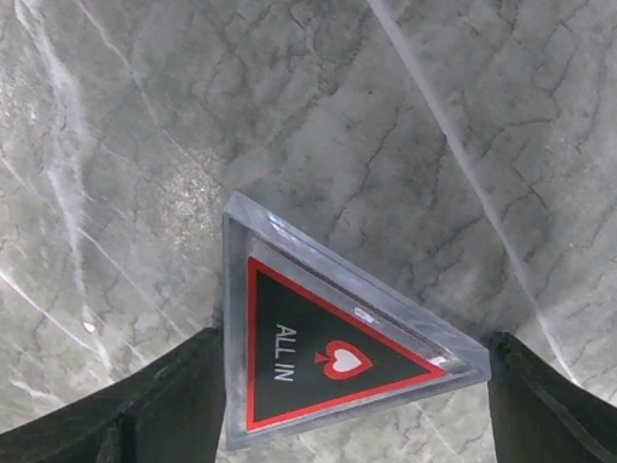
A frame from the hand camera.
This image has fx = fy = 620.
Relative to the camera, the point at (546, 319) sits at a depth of 14.0 cm.
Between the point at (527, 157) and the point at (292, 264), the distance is 5.4 cm.
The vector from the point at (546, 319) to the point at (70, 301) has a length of 11.3 cm.
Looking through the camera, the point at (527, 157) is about 12.0 cm away.
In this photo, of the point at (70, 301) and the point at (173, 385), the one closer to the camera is the point at (173, 385).
